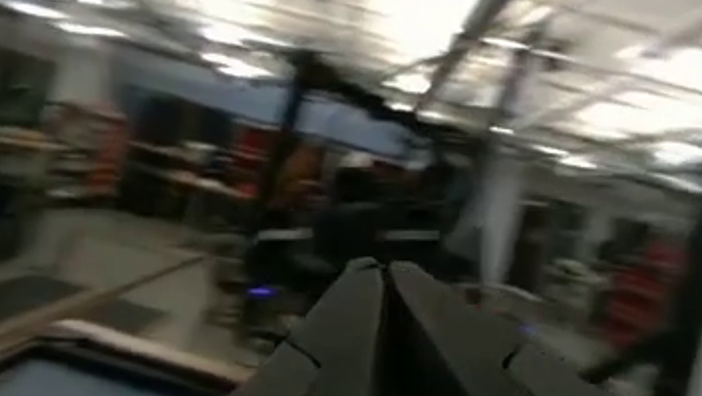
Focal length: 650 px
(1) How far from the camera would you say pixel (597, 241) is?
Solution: around 4.61 m
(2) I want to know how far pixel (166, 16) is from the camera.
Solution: around 4.99 m
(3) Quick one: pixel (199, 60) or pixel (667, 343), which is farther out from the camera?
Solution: pixel (199, 60)
